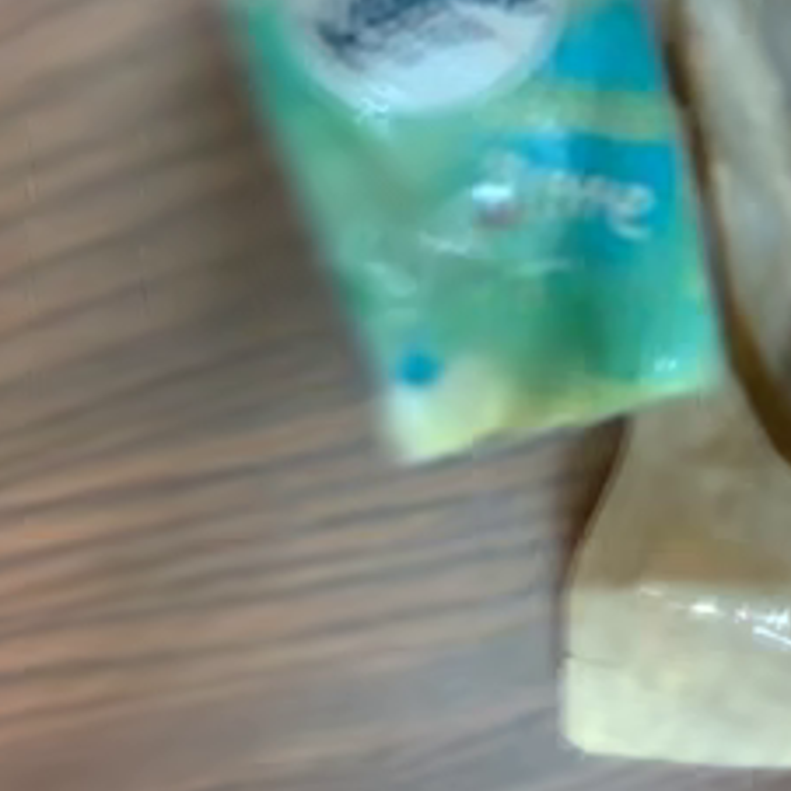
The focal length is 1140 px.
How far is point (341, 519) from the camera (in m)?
0.202
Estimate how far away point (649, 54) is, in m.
0.146
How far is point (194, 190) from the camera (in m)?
0.182
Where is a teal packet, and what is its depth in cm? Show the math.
Position in the image: (446, 29)
Endpoints: (315, 227), (675, 113)
Span in the image = sqrt((675 - 315)^2 + (227 - 113)^2) = 378 px
True span: about 5.1 cm
Depth = focal length * true span / span in the image = 1140 * 5.1 / 378 = 15.4 cm
